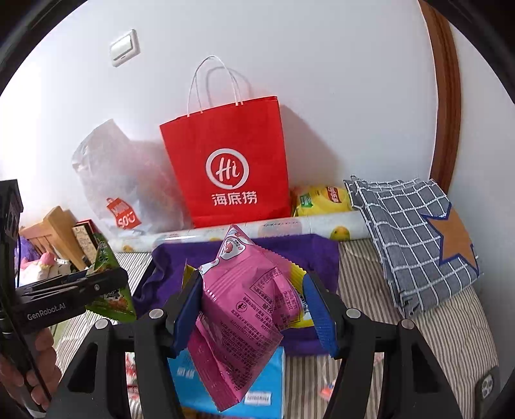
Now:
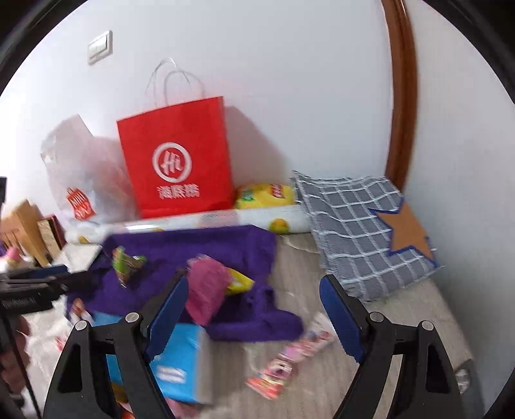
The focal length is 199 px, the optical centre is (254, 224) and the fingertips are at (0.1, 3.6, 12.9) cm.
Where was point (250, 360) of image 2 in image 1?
[322, 372]
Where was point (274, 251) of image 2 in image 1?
[338, 261]
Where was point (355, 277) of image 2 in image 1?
[414, 288]
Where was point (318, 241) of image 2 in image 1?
[380, 250]
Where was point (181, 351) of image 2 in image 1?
[268, 375]
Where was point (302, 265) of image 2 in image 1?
[366, 275]
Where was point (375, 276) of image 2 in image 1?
[429, 286]
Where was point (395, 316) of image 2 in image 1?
[442, 325]
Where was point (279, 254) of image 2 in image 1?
[342, 264]
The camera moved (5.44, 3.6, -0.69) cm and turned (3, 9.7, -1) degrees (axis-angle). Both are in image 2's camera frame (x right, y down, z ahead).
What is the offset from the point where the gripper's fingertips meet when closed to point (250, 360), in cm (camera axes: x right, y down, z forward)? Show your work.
Same point in image 1: (322, 372)
Lens distortion: too large to triangulate
Depth by eye ≈ 19.7 cm
Right of the camera ≈ -0.4 cm
Down from the camera ≈ 16.3 cm
Offset = (right, down, depth) − fingertips = (-0.4, 16.3, 19.7) − (0.1, 3.6, 12.9) = (-0.5, 12.7, 6.8) cm
Would closing now pinch that exact spot? no
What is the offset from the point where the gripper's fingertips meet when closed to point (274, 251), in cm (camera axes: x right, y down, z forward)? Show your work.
Same point in image 1: (338, 261)
Lens distortion: too large to triangulate
Depth by eye ≈ 34.4 cm
Right of the camera ≈ 3.6 cm
Down from the camera ≈ 4.8 cm
Offset = (right, down, depth) − fingertips = (3.6, 4.8, 34.4) − (0.1, 3.6, 12.9) = (3.5, 1.2, 21.5) cm
Would closing now pinch that exact spot? no
